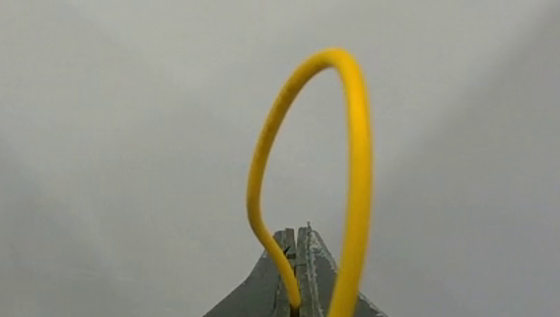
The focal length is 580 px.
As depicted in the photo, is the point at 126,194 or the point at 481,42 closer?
the point at 481,42

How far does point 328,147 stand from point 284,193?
0.085 m

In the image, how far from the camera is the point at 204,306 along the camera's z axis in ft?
2.681

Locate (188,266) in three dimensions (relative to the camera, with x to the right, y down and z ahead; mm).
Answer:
(-125, 148, 801)

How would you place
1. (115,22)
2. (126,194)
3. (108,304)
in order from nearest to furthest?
(115,22), (126,194), (108,304)

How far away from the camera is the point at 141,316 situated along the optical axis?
84.7 cm

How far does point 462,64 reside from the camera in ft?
2.085

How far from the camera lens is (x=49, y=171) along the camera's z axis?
800 mm

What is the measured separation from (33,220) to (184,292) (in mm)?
237

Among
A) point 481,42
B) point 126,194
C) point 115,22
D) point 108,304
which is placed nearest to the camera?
point 481,42

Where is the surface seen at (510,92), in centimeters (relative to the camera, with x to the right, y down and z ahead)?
(25.4, -7.3, 63.3)

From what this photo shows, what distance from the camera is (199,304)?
2.683ft

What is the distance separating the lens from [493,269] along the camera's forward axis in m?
0.705

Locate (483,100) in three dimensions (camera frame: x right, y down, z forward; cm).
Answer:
(22.8, -6.5, 64.3)

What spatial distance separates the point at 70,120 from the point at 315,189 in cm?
33.0

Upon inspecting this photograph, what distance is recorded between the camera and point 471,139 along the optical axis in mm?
660

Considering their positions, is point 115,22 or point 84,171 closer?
point 115,22

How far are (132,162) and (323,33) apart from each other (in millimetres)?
301

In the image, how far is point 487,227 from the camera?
2.262 feet

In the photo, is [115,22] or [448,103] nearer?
[448,103]

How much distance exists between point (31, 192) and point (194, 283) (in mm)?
259

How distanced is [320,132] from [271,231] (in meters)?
0.150

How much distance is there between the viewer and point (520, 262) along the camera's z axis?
694mm
